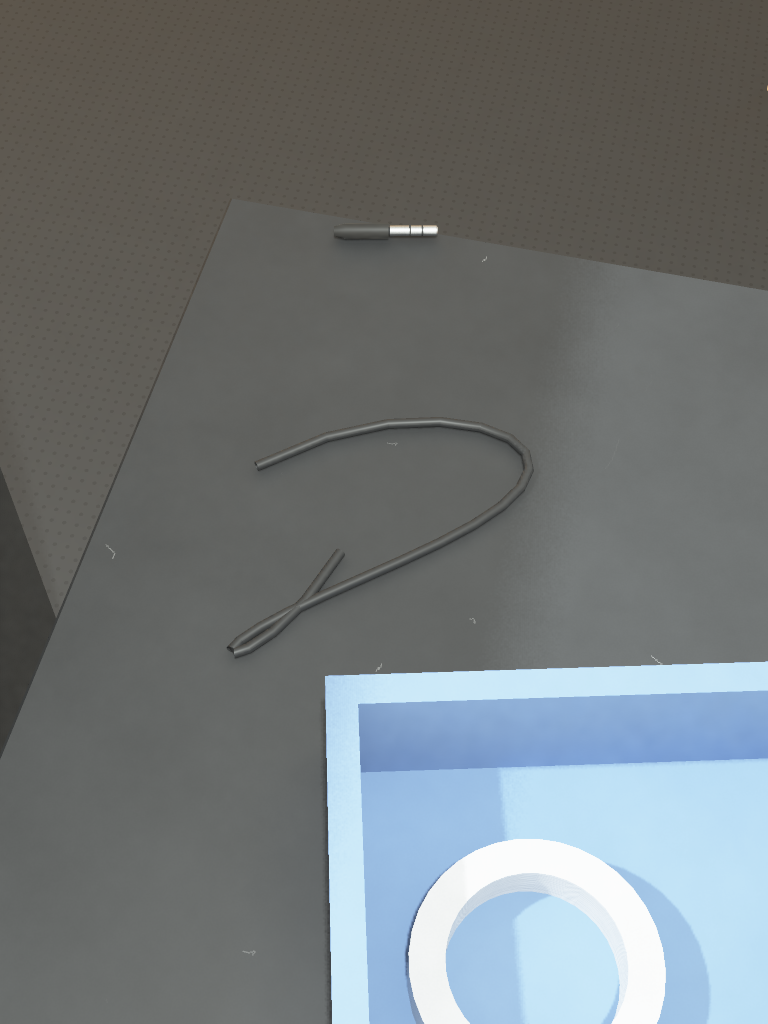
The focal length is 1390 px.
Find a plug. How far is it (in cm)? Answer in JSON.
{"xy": [381, 230], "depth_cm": 83.9}
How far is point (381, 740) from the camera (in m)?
0.620
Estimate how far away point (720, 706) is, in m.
0.606
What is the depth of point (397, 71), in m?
2.163
